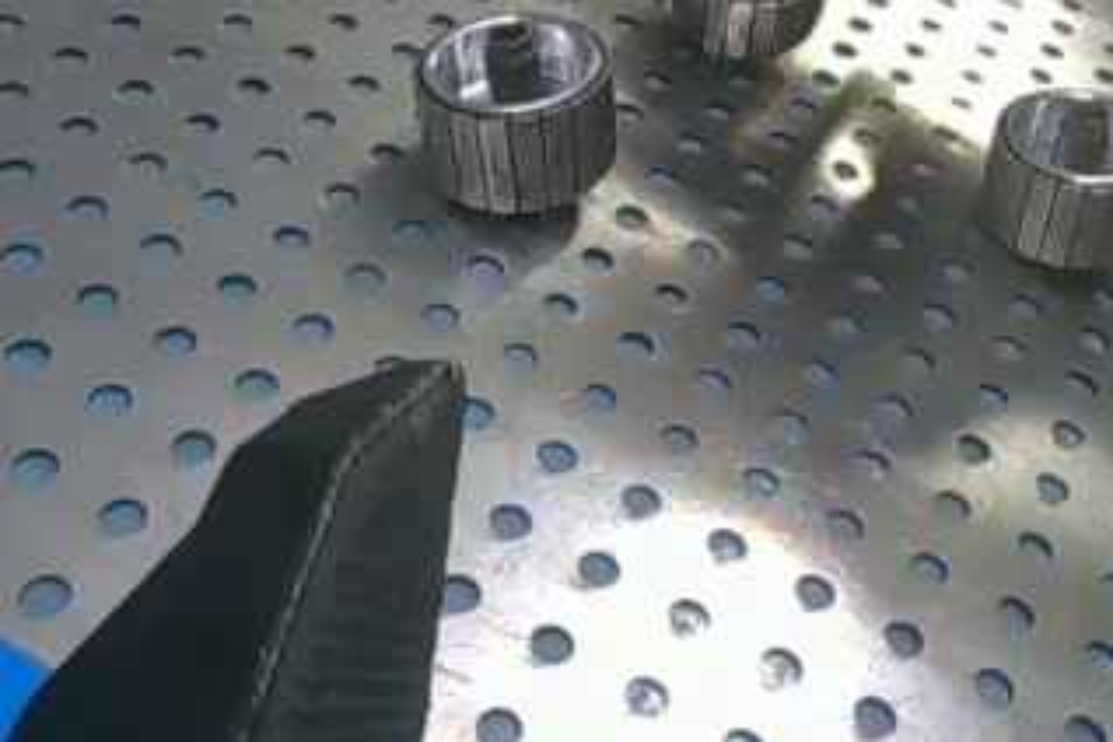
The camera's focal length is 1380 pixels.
What would you say the width of the rollers at column 516, row 113 is? No need to be exact.
3 cm.
